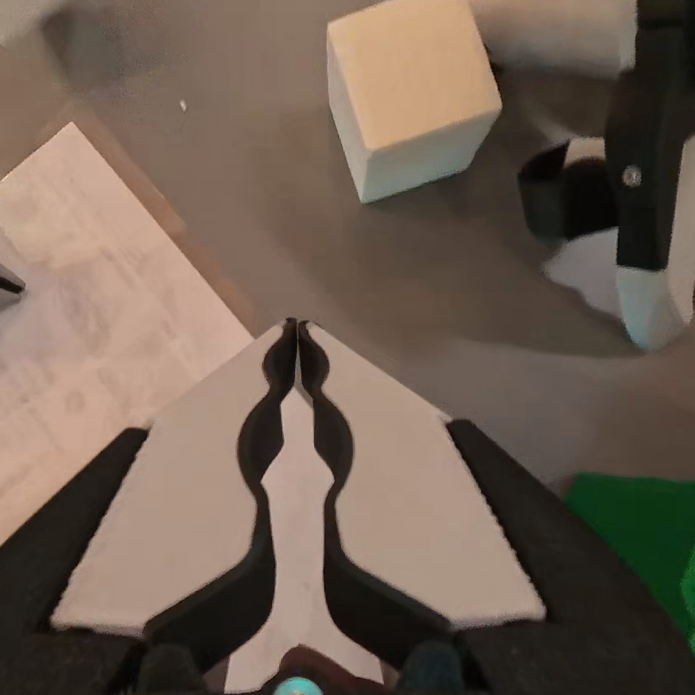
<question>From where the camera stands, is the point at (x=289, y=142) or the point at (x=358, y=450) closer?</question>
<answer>The point at (x=358, y=450).</answer>
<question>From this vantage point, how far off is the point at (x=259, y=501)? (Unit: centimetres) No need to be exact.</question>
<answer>8 centimeters.</answer>
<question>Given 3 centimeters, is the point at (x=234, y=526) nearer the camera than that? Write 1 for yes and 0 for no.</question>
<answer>0</answer>
